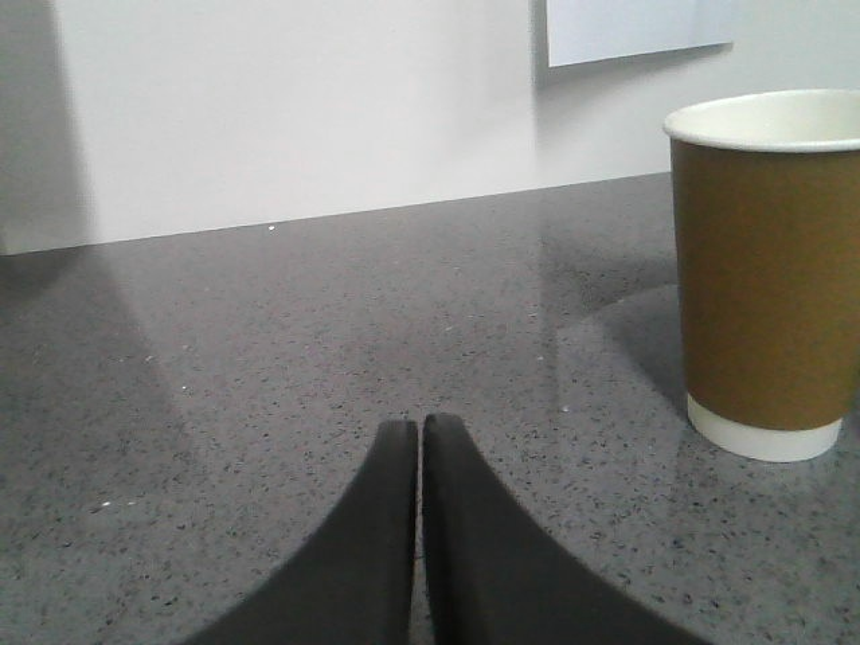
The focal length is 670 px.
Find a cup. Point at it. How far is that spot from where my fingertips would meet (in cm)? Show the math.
Where the fingertips would meet: pixel (420, 458), depth ≈ 12.0 cm
Cup: pixel (766, 164), depth ≈ 21.4 cm
Forward = object depth − fingertip depth = 21.4 − 12.0 = 9.4 cm
Right of the fingertips ≈ 10.9 cm
Down from the fingertips ≈ -7.0 cm
Total distance = √(forward² + right² + down²) = √(9.4² + 10.9² + (-7.0)²) = 16.0 cm
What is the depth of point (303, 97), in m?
0.605
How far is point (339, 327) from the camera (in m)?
0.394
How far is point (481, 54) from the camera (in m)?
0.600
